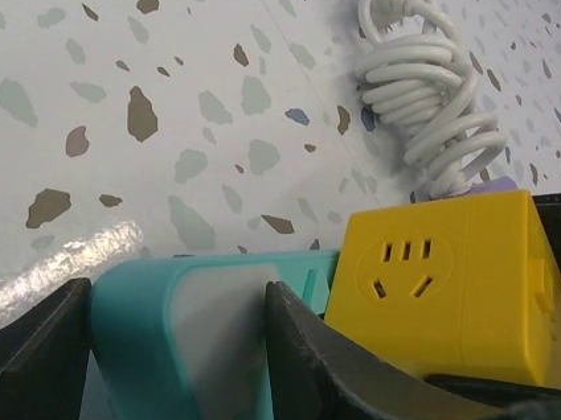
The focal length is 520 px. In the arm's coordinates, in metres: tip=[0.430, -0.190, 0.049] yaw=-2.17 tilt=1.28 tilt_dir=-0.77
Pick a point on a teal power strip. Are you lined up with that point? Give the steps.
Teal power strip: pixel (177, 324)
Where the gripper would land if it went straight down: (177, 291)
Error right in the image ≈ -0.012 m
Error up in the image ≈ -0.014 m
Image right, in the arm's axes = (cos(yaw), sin(yaw)) = (cos(-2.17), sin(-2.17)) = (-0.564, -0.826)
Image up, in the arm's axes = (-sin(yaw), cos(yaw)) = (0.826, -0.564)
Move = error right * image right + error up * image up = -0.012 * (-0.564, -0.826) + (-0.014) * (0.826, -0.564) = (-0.005, 0.018) m
Goal = tip + move = (0.430, -0.190) + (-0.005, 0.018) = (0.425, -0.172) m
Distance to move = sqrt((-0.005)^2 + 0.018^2) = 0.019 m
Lined up (within 0.02 m)? 0.019 < 0.02, so yes
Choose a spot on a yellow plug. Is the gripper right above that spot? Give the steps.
Yellow plug: pixel (449, 287)
Where the gripper would land if it went straight down: (177, 291)
Error right in the image ≈ 0.069 m
Error up in the image ≈ 0.001 m
Image right, in the arm's axes = (cos(yaw), sin(yaw)) = (cos(-2.17), sin(-2.17)) = (-0.564, -0.826)
Image up, in the arm's axes = (-sin(yaw), cos(yaw)) = (0.826, -0.564)
Move = error right * image right + error up * image up = 0.069 * (-0.564, -0.826) + 0.001 * (0.826, -0.564) = (-0.038, -0.058) m
Goal = tip + move = (0.430, -0.190) + (-0.038, -0.058) = (0.392, -0.248) m
Distance to move = sqrt((-0.038)^2 + (-0.058)^2) = 0.069 m
Lined up (within 0.02 m)? 0.069 >= 0.02, so no
